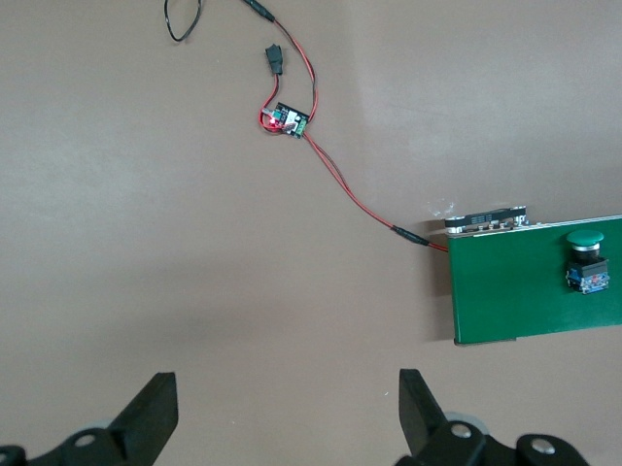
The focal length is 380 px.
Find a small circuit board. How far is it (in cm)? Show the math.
Position in the image: (293, 121)
Edge pixels: (271, 113), (304, 127)
Size in pixels = sqrt((304 - 271)**2 + (127 - 113)**2) = 36 px
True size ~ 5.0 cm
Depth = focal length * true size / size in pixels = 380 * 5.0 / 36 = 52.8 cm
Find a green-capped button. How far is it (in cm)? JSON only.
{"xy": [584, 238], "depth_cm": 48.4}
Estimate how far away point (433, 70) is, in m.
0.528
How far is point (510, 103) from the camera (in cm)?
53.4
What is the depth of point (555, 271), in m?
0.498
